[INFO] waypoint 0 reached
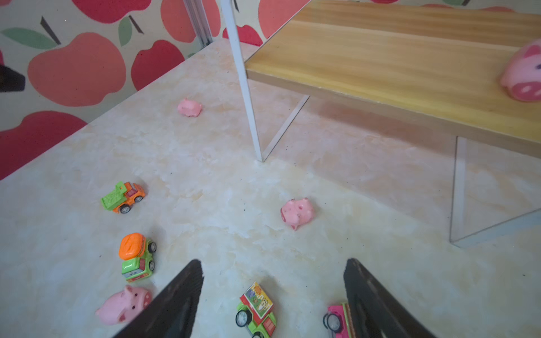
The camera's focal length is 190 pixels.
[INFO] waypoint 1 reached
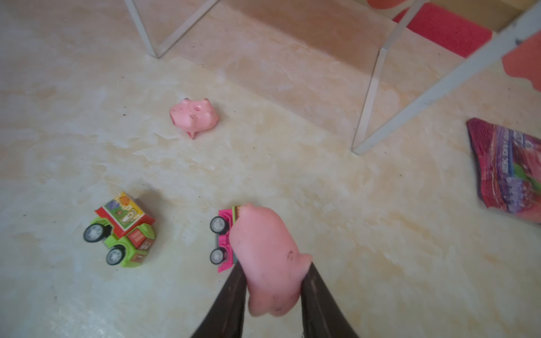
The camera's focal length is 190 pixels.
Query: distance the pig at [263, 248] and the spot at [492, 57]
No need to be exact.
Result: 16cm
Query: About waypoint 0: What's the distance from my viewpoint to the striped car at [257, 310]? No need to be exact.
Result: 19cm
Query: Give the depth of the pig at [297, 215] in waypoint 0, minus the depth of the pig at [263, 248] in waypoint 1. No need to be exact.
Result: 16cm
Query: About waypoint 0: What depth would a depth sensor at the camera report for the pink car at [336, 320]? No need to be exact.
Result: 18cm
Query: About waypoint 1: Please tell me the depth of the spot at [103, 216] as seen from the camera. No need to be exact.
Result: 15cm
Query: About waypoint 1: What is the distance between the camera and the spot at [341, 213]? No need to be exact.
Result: 21cm
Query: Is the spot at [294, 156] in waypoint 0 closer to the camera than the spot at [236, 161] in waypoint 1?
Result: No
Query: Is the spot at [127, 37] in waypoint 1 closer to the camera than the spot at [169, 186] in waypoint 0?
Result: Yes
